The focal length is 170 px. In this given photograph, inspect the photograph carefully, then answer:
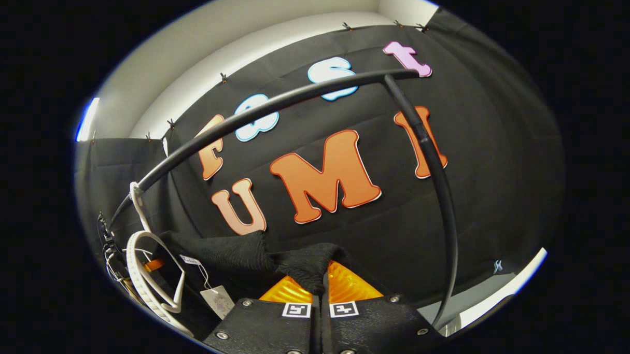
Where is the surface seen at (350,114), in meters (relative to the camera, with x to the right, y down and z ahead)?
(0.141, -0.283, 0.599)

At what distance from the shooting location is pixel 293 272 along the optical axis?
0.354ft

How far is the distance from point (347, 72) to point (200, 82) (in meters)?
1.070

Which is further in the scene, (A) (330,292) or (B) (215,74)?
(B) (215,74)

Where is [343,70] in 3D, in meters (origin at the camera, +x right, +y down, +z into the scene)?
(0.125, -0.545, 0.587)

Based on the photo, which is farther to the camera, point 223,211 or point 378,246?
point 223,211

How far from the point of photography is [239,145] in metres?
0.733

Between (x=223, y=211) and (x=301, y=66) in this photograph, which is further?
(x=223, y=211)

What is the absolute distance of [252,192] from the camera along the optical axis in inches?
28.45

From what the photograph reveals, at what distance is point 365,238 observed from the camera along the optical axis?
629 mm

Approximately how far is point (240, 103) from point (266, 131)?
27.2 centimetres

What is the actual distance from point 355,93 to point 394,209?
562mm

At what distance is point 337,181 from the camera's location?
631mm

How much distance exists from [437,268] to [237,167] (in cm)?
122.6

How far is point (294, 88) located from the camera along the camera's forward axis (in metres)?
0.654

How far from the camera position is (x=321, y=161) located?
637mm

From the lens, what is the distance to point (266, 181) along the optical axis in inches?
27.64
